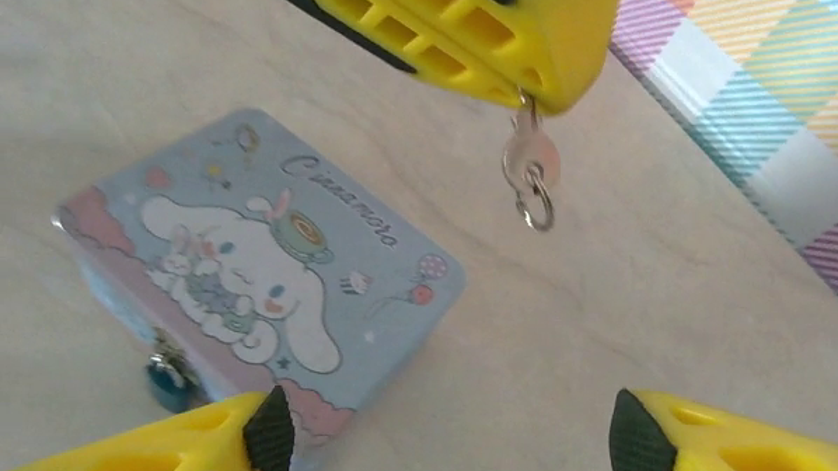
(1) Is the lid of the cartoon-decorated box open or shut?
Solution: Shut
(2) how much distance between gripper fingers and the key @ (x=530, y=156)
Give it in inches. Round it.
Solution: About 2 in.
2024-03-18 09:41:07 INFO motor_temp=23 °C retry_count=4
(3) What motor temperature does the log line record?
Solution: The log line records a motor temperature of 23 °C.
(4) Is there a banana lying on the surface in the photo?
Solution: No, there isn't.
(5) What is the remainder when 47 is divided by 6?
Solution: 5
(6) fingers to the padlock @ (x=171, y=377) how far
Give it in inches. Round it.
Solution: About 9 in.
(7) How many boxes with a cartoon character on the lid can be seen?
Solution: There is one such box.
